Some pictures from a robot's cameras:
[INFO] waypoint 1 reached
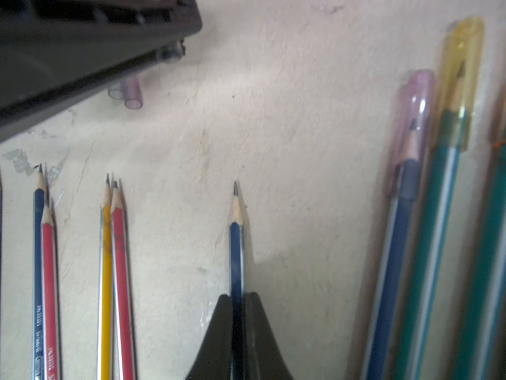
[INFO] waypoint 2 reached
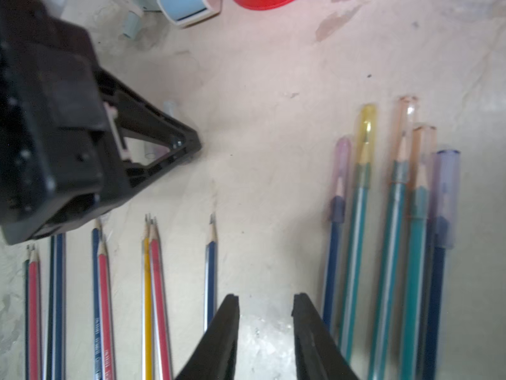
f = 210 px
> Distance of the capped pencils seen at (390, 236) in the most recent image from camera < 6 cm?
No.
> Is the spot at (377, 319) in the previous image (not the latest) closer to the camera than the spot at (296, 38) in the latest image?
Yes.
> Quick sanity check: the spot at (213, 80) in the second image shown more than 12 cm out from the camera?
Yes.
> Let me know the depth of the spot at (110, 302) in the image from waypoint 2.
19 cm.
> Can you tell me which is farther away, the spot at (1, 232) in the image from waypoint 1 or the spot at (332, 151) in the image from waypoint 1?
The spot at (1, 232) in the image from waypoint 1.
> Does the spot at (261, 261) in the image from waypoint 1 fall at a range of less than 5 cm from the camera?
No.
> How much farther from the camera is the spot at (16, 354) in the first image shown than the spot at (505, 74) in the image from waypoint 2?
3 cm.
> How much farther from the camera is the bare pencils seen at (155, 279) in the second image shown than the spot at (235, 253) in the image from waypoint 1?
7 cm.
